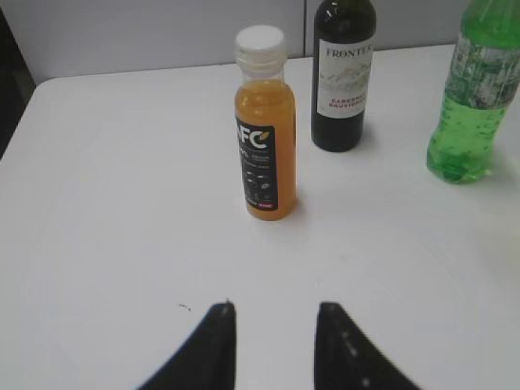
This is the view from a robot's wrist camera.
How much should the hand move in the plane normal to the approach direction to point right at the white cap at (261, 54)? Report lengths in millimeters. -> 7 mm to the left and 62 mm up
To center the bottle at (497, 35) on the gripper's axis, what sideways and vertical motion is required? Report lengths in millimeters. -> 177 mm to the right and 75 mm up
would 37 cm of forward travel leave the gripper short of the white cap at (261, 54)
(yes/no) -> no
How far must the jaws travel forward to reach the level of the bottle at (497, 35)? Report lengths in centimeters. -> 29.2 cm
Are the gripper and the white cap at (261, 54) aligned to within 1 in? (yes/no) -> no
